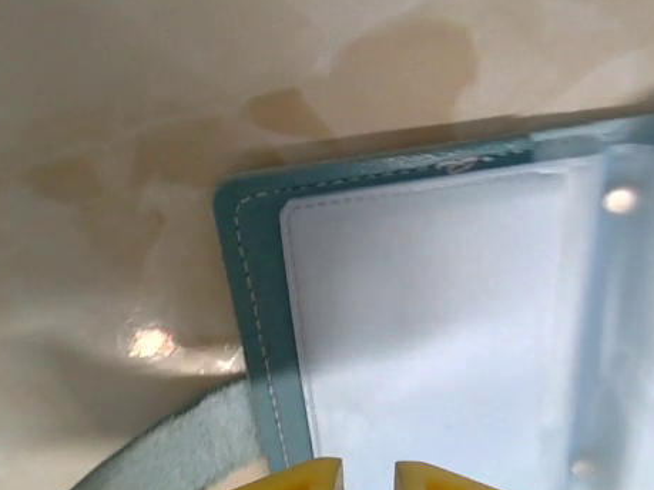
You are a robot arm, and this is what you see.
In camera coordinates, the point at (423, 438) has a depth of 4.7 inches.
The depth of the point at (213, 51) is 3.5 inches.
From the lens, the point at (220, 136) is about 3.7 inches away.
